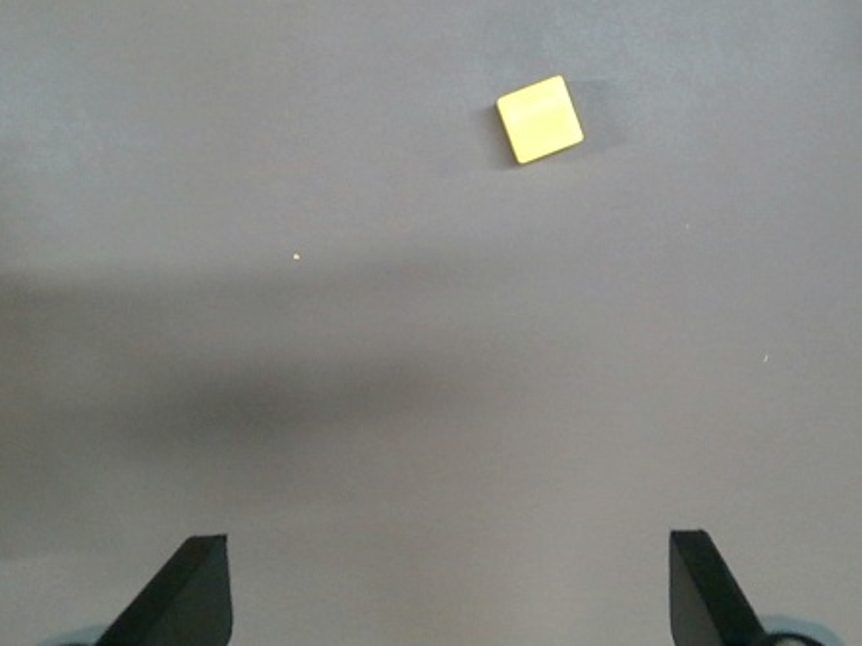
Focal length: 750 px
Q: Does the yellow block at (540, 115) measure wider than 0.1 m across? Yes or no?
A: no
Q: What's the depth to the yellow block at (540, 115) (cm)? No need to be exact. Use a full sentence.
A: The range from the camera to the yellow block at (540, 115) is 54 cm.
